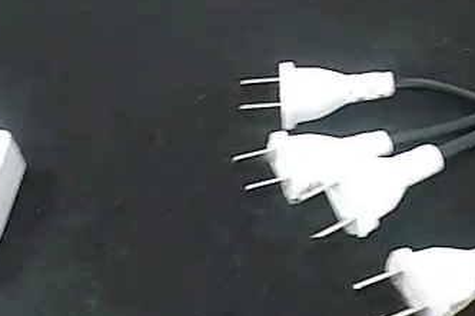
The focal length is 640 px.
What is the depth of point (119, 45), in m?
0.295
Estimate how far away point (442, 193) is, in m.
0.234
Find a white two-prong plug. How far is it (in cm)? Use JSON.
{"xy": [369, 192], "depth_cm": 22.1}
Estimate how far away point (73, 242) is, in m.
0.236
